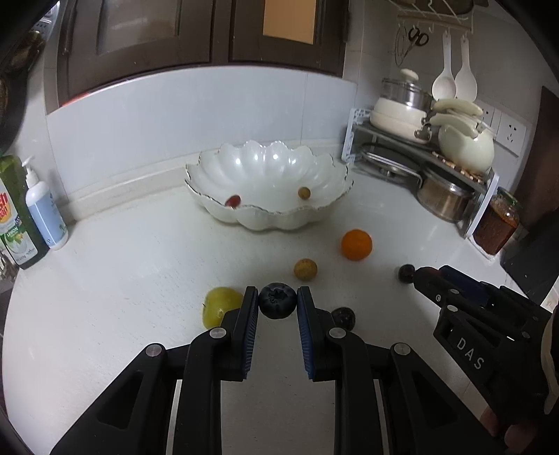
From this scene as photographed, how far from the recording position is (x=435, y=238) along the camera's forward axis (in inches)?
13.51

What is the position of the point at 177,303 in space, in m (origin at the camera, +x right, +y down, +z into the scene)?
(-0.115, 0.076, 0.220)

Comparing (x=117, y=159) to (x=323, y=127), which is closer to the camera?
(x=117, y=159)

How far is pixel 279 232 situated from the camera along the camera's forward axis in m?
0.325

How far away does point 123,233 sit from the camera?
30.0cm

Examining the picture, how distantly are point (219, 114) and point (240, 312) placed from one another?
16.83 inches

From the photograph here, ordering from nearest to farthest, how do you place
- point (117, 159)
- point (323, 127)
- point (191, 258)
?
point (191, 258) < point (117, 159) < point (323, 127)

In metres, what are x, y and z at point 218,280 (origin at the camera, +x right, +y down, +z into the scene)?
(-0.071, 0.052, 0.251)

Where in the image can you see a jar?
[496, 224]

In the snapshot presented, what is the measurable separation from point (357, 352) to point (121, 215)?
1.447 feet

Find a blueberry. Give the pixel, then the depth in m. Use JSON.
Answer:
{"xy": [277, 301], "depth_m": 0.106}

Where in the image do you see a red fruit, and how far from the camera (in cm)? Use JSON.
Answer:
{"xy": [232, 201], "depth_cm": 34.7}

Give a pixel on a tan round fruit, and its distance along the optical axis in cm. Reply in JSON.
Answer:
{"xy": [305, 268], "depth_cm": 24.9}

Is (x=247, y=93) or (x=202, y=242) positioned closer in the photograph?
(x=202, y=242)

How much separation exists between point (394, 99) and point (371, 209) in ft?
0.948

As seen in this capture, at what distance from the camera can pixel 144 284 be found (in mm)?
233

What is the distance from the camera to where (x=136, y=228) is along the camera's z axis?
313mm

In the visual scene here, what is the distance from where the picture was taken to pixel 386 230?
0.349 meters

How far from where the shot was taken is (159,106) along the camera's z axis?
310mm

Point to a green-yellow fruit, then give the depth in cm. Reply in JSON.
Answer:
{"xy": [220, 305], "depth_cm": 17.7}

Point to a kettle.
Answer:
(465, 146)

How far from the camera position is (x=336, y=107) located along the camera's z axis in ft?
1.671

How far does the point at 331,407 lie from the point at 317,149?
0.574 m
